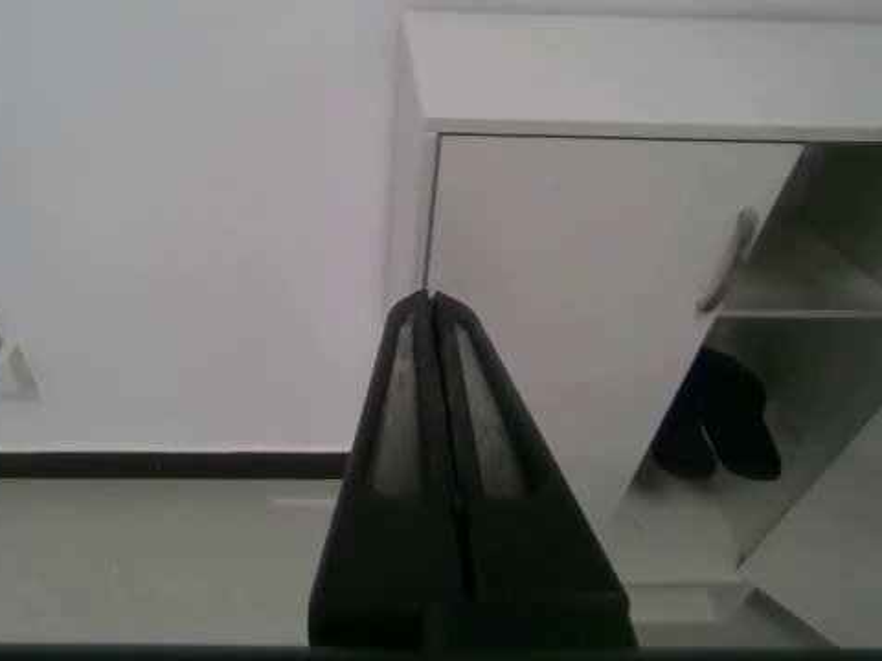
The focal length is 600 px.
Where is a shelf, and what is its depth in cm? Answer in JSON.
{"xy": [798, 292], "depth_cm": 68.8}
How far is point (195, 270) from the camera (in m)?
0.891
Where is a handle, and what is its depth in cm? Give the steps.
Pixel: (739, 256)
Edge pixels: (707, 313), (754, 211)
Size in pixels = √((754 − 707)² + (313 − 211)²) = 112 px
Real size ≈ 10.1 cm
Depth = focal length × real size / size in pixels = 600 × 10.1 / 112 = 54.1 cm
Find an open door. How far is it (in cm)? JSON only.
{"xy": [881, 524], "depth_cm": 73.7}
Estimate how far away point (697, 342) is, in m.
0.587
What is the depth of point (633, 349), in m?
0.586
